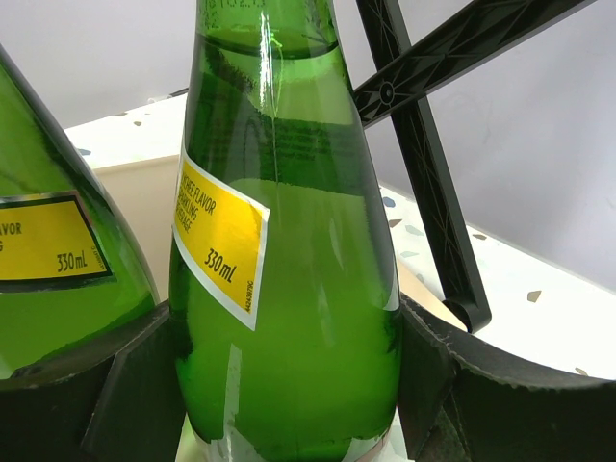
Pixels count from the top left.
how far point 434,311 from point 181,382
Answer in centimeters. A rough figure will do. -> Approx. 16 centimeters.
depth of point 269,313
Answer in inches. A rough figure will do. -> Approx. 3 inches.
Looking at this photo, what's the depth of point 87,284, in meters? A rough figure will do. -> Approx. 0.09 meters.
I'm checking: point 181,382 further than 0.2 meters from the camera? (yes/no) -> No.
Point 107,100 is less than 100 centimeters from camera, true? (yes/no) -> Yes.
